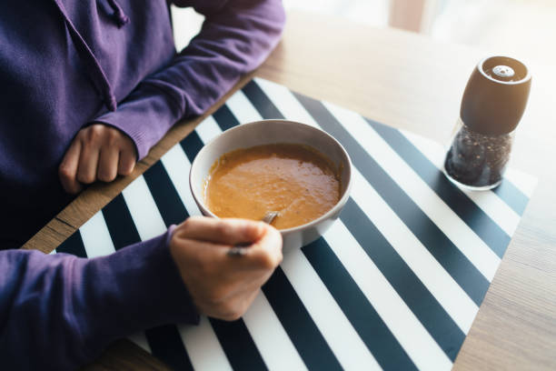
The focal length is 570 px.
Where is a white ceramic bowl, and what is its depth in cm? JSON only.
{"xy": [265, 138], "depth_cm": 59.1}
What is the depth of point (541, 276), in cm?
52.6
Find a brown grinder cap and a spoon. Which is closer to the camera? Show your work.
Brown grinder cap: pixel (495, 95), depth ≈ 52.6 cm
Spoon: pixel (242, 246), depth ≈ 46.7 cm
Depths: 46.7 < 52.6
Closer to the camera: spoon
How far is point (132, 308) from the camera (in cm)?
48.2
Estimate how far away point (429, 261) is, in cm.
53.6
